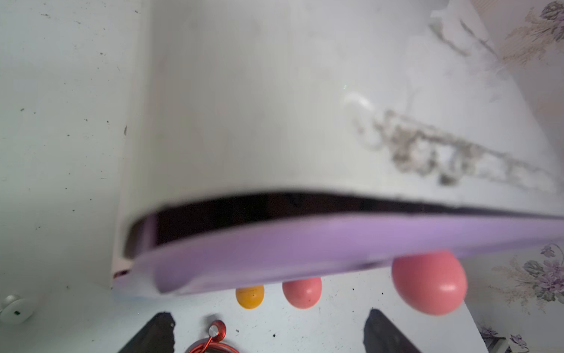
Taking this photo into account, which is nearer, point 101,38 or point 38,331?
point 38,331

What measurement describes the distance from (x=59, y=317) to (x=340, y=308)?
271mm

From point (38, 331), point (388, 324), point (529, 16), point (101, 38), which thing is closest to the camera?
point (388, 324)

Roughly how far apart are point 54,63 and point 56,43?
1.02 inches

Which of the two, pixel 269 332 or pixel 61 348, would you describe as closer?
pixel 61 348

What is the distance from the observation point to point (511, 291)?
46.9 cm

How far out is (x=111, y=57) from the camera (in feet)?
0.894

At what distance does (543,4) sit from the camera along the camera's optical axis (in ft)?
1.405

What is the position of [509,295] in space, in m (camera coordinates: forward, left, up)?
(0.472, -0.410, -0.202)

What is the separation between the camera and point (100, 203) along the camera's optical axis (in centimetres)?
21.0

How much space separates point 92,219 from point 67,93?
0.122 m

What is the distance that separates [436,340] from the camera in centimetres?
37.3

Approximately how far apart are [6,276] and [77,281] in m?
0.041

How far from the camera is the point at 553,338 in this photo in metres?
0.432

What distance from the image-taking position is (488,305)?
0.494 metres

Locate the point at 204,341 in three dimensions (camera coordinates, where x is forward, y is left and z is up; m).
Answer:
(0.211, 0.067, -0.133)

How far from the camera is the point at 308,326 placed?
0.270 m

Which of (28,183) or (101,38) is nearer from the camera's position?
(28,183)

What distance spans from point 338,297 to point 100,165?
291 millimetres

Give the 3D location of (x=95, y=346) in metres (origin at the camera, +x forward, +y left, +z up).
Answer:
(0.173, 0.135, -0.115)

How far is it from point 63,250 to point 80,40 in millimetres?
210

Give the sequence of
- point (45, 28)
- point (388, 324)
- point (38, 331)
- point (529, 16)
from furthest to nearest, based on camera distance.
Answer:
1. point (529, 16)
2. point (45, 28)
3. point (38, 331)
4. point (388, 324)

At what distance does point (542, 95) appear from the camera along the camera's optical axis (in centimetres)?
43.2
